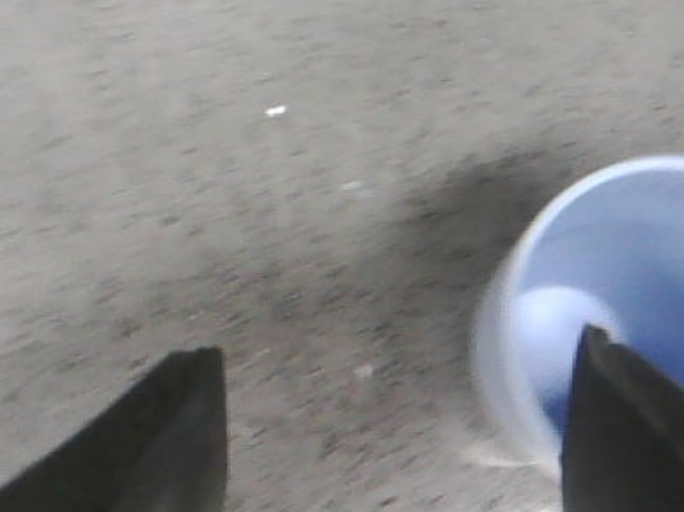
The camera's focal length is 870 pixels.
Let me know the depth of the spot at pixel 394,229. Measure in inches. 11.4 in
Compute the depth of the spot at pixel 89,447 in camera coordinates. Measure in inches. 3.5 in
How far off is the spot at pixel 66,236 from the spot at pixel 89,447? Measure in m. 0.207 m
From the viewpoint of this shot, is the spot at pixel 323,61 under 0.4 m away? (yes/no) yes
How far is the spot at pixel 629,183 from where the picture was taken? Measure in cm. 18.9 cm
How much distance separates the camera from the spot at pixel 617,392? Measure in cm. 9.7 cm
